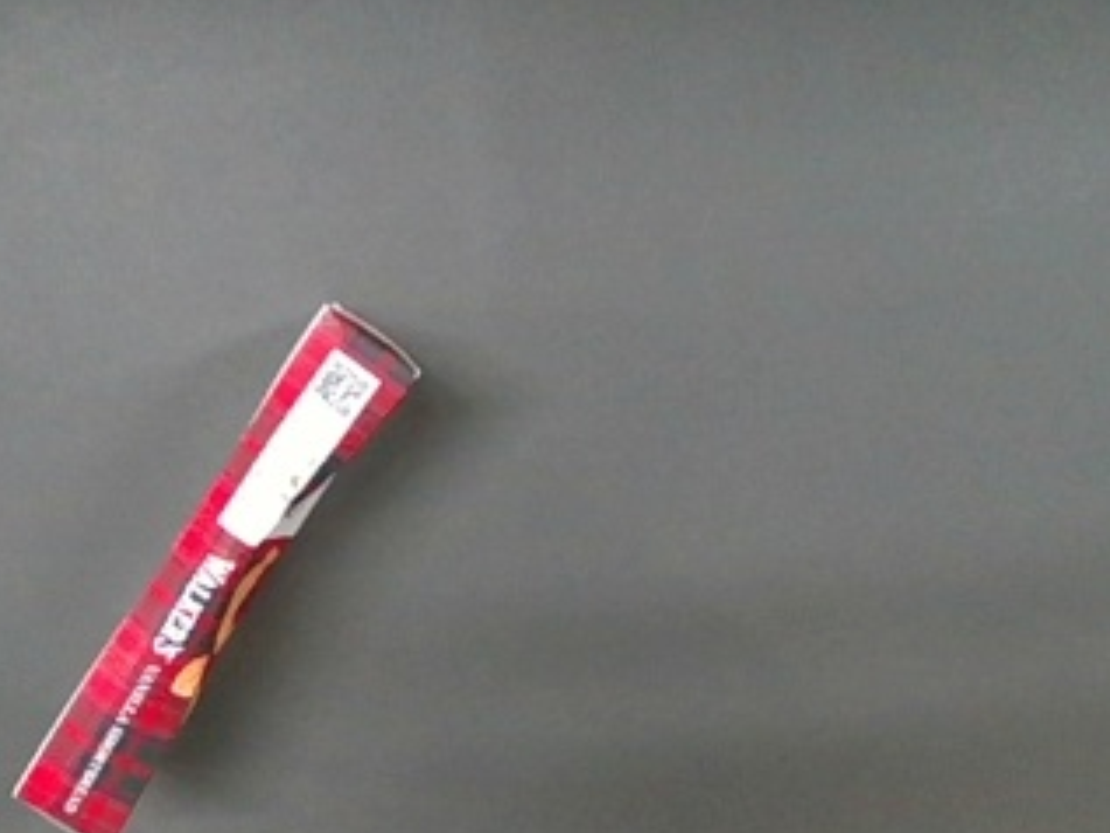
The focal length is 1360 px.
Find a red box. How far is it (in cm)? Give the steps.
Pixel: (218, 575)
Edge pixels: (55, 825), (378, 330)
Size in pixels = sqrt((378 - 55)^2 + (825 - 330)^2) = 591 px
Actual size ≈ 22.5 cm
Distance = focal length * actual size / size in pixels = 1360 * 22.5 / 591 = 51.8 cm
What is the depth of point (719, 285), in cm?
54.3
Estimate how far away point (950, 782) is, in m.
0.58
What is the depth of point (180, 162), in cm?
53.6
